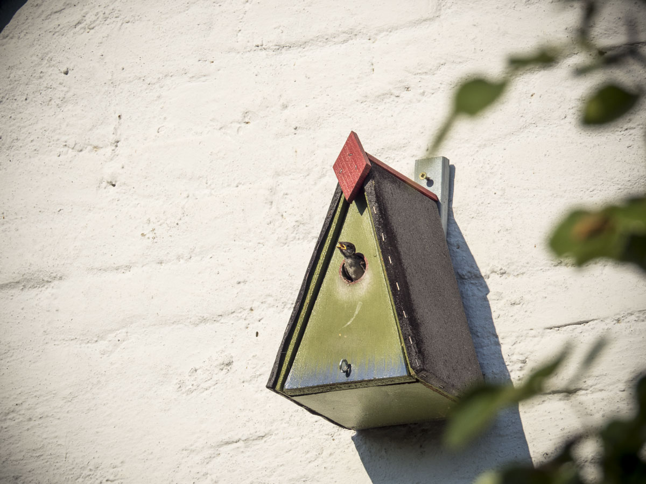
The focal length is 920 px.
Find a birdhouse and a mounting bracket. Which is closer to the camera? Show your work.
Birdhouse: at (378, 310), depth ≈ 109.8 cm
Mounting bracket: at (435, 182), depth ≈ 134.8 cm
Comparison: 109.8 < 134.8
Answer: birdhouse
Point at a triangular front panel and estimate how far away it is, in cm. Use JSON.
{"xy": [349, 319], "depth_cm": 111.7}
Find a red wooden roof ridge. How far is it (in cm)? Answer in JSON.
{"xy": [361, 167], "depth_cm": 113.9}
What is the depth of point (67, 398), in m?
1.476
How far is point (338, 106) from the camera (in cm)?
149.4
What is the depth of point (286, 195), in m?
1.477
